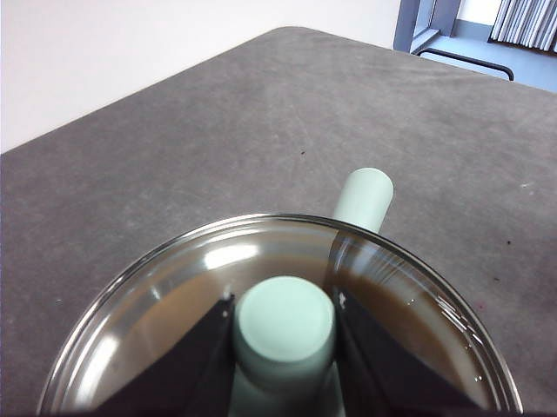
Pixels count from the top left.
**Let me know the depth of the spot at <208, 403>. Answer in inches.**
3 in

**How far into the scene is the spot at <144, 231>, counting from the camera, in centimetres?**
39 cm

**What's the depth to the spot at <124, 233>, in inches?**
15 in

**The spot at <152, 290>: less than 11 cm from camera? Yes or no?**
no

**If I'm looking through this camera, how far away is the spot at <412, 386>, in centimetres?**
7 cm

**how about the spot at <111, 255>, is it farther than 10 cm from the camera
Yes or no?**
yes

